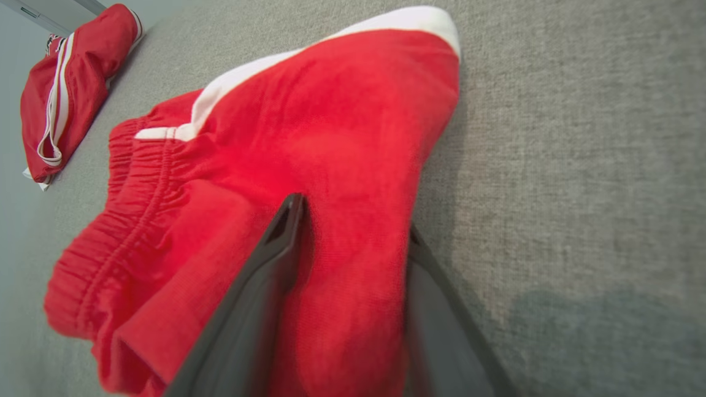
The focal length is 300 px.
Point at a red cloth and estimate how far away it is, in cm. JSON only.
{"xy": [63, 96], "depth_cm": 31.7}
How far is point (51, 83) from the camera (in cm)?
32.7
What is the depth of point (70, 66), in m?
0.31
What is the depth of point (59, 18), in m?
0.68
